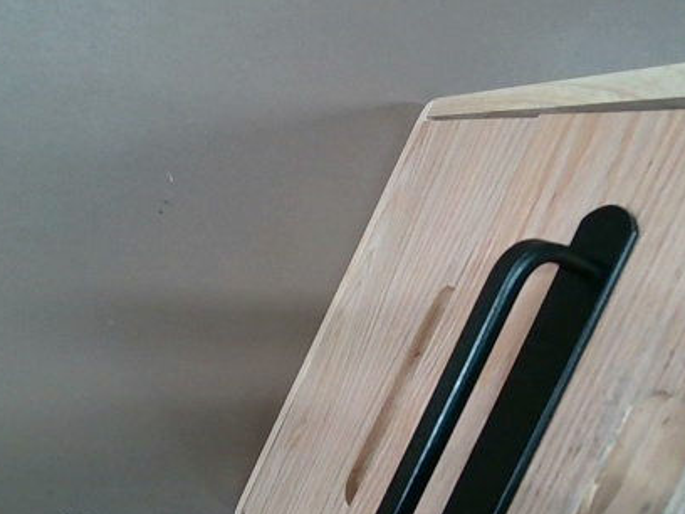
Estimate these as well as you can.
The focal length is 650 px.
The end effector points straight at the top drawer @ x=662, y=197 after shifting 122 millimetres to the right and 73 millimetres up.
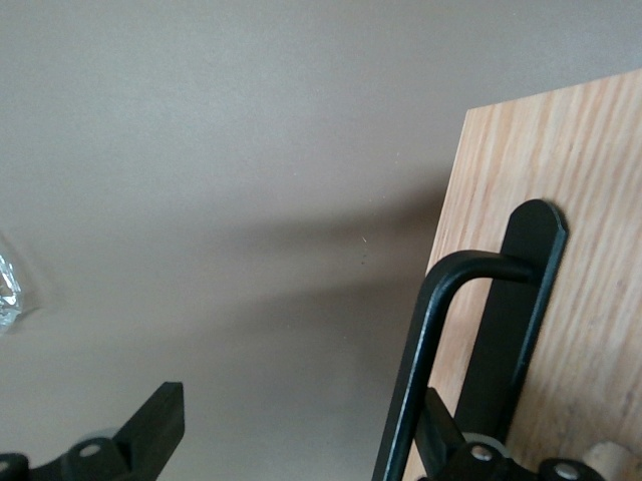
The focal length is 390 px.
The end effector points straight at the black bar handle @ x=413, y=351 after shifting 42 millimetres to the right and 23 millimetres up.
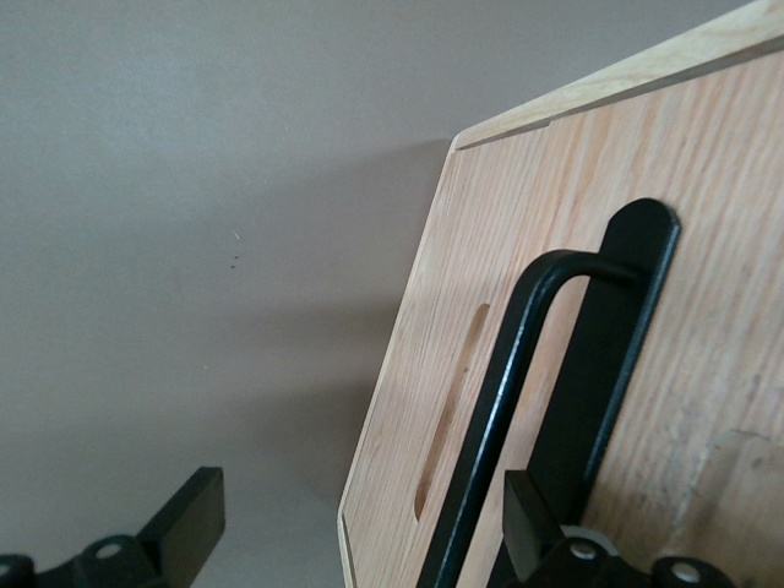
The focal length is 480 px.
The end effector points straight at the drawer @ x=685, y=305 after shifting 89 millimetres to the right and 57 millimetres up.
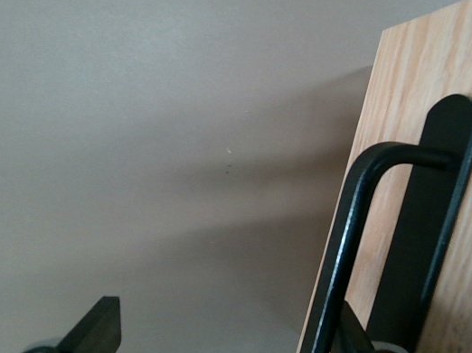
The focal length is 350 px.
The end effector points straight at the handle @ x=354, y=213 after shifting 50 millimetres to the right and 44 millimetres up.
